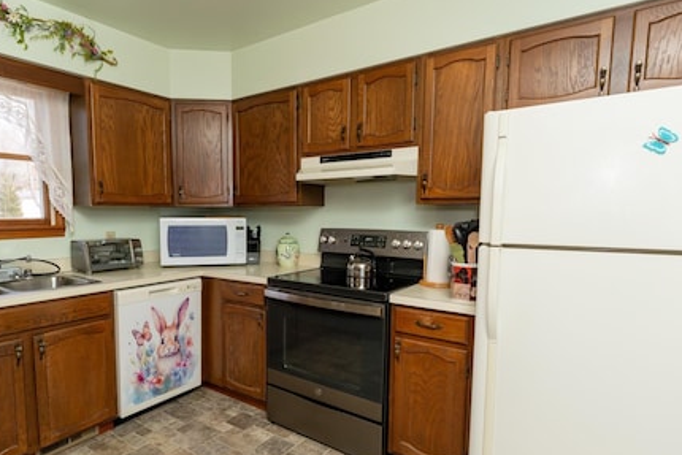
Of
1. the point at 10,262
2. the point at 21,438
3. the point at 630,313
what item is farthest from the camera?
the point at 10,262

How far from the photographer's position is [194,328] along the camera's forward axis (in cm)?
258

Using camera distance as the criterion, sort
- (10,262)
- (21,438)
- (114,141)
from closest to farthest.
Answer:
(21,438)
(10,262)
(114,141)

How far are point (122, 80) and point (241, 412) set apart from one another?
91.3 inches

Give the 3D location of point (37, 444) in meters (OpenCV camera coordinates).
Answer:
(-1.52, 1.09, 1.75)

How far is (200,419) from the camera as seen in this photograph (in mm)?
2338

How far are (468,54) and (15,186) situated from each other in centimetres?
265

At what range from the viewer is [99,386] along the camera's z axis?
6.67ft

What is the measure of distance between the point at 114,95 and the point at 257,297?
1600 mm

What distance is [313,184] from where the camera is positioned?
281 centimetres

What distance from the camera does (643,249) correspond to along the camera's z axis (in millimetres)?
1414

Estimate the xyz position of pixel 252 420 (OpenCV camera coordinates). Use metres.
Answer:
(-0.56, 1.20, 2.38)

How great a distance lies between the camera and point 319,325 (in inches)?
85.8

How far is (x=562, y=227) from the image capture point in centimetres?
151

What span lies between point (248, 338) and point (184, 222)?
35.9 inches

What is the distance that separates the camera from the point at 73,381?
191 cm

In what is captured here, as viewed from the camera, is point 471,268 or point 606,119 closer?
point 606,119

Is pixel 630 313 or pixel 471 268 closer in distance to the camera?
pixel 630 313

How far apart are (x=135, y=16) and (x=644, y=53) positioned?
2.57m

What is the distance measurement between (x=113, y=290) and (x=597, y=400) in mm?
2252

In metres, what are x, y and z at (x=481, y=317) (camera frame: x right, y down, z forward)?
(0.52, 0.35, 1.63)

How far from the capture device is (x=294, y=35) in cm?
271

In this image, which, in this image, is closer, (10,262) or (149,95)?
(10,262)
